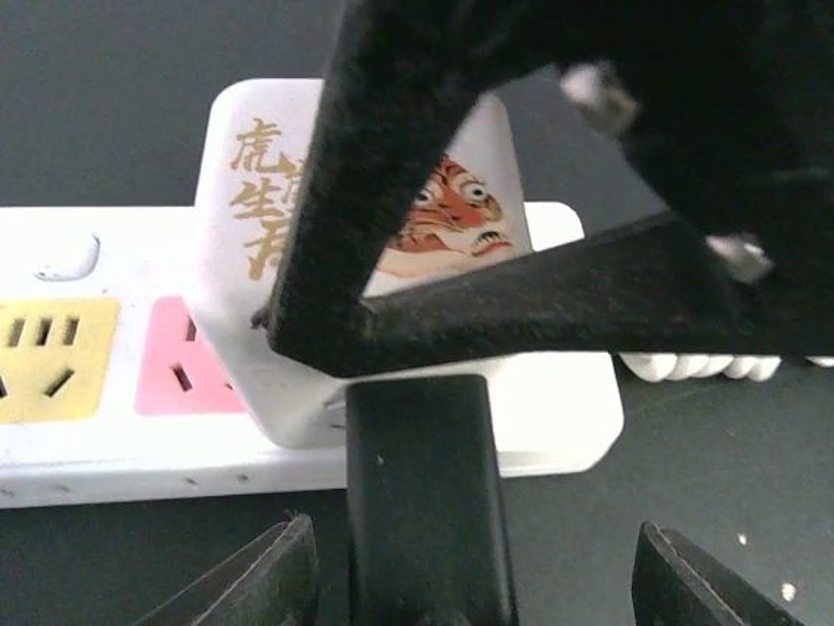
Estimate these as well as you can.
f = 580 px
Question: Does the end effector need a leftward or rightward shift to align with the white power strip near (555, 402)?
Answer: right

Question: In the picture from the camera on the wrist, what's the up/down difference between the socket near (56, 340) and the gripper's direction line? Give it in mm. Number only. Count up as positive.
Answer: +14

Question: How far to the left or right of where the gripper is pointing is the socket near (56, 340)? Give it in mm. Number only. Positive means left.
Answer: +104

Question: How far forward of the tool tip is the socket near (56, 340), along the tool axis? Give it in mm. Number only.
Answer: 56

